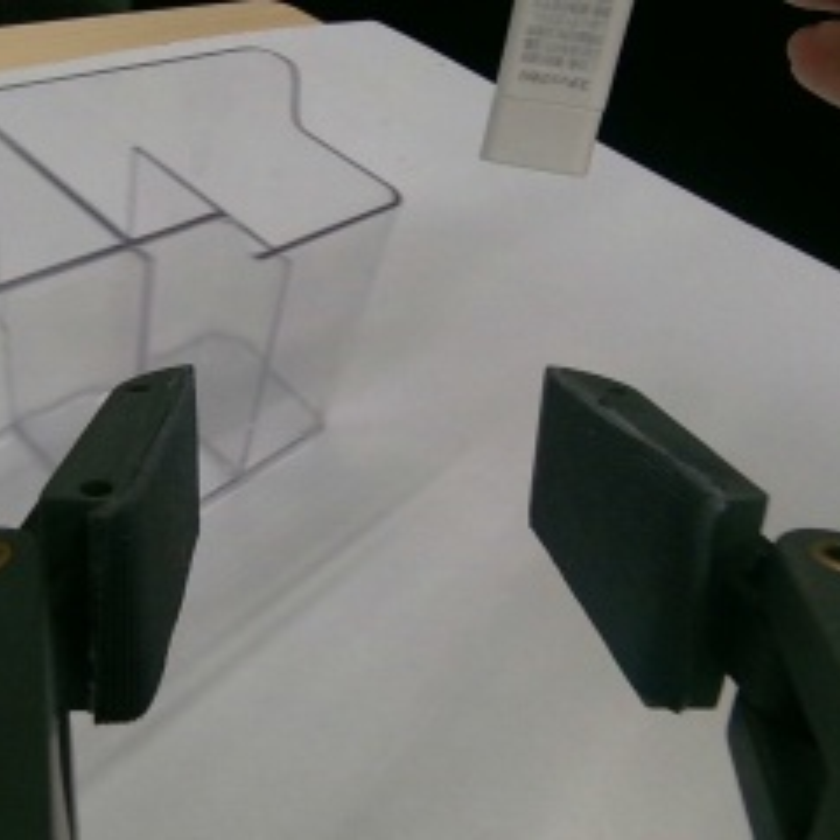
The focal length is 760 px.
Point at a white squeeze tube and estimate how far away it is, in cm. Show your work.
Position in the image: (561, 47)
Endpoints: (500, 67), (606, 90)
Apparent size = √((606 − 500)² + (90 − 67)²) = 108 px
Actual size ≈ 1.9 cm
Depth = focal length × actual size ÷ apparent size = 760 × 1.9 ÷ 108 = 13.4 cm
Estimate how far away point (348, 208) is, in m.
0.207
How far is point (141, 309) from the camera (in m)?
0.146
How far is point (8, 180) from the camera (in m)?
0.170
